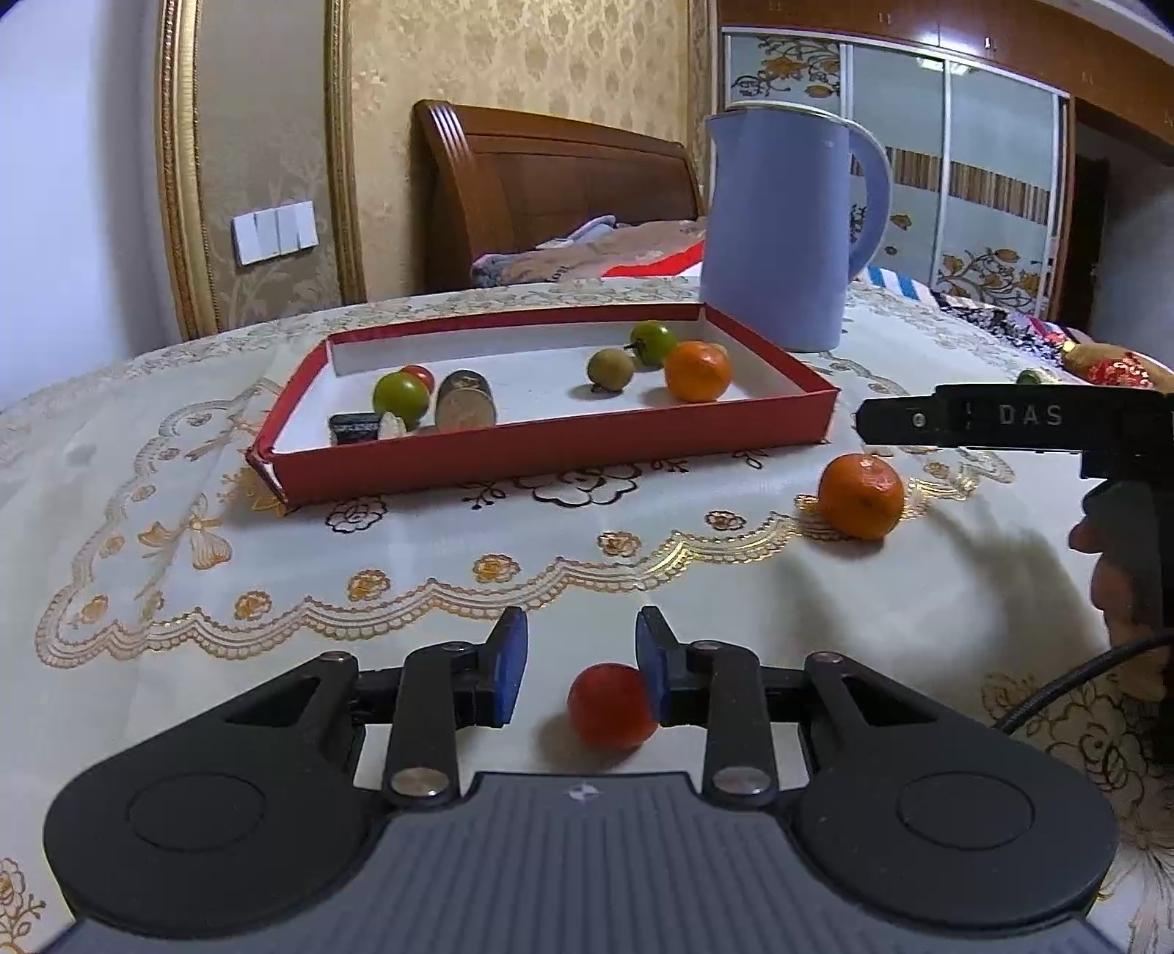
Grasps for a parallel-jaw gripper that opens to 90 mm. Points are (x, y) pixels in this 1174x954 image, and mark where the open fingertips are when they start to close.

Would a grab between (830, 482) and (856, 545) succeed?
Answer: Yes

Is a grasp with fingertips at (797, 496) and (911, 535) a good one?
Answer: Yes

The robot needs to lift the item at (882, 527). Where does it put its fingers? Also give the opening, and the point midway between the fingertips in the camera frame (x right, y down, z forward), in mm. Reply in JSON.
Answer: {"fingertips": [[795, 490], [915, 534]], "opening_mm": 66, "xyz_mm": [134, 12, 246]}

